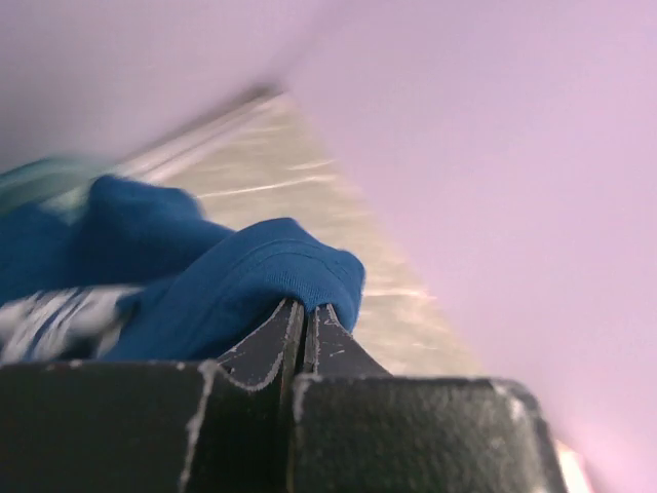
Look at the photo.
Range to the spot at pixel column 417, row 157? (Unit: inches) Roughly 25.7 inches.
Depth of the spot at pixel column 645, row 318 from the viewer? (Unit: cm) Roughly 59.1 centimeters.
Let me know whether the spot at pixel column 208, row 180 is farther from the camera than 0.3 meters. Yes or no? Yes.
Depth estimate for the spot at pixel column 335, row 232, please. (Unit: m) Roughly 0.691 meters.
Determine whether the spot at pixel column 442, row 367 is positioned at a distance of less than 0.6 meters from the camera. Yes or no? No.
